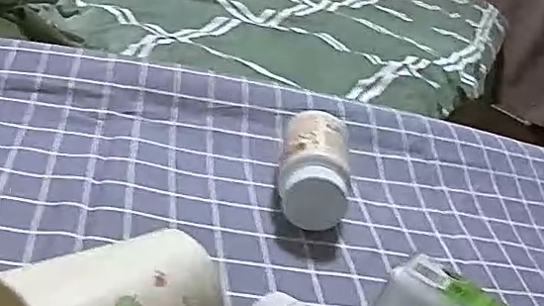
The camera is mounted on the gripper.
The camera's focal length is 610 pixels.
Find a small white jar and give the pixel. Answer in JSON.
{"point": [313, 170]}

